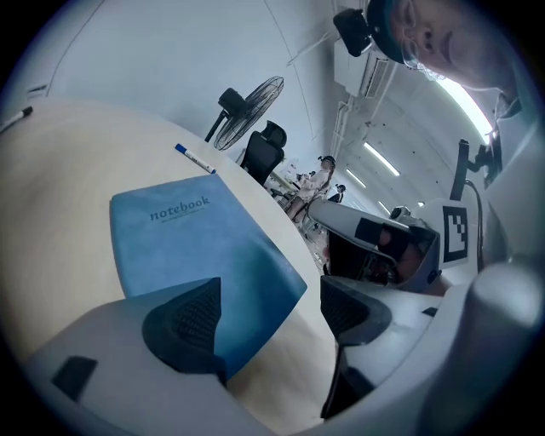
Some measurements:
Prompt: Between the spot at (216, 117) and the spot at (199, 119), how far is it?
A) 0.3 m
B) 0.2 m
C) 0.1 m
Response: B

Prompt: the depth at the spot at (216, 117)?
A) 1.2 m
B) 0.6 m
Response: A

Prompt: What is the Euclidean distance between the spot at (230, 138) and the spot at (226, 157)?
A) 0.4 m
B) 0.6 m
C) 0.1 m
D) 0.2 m
Response: D

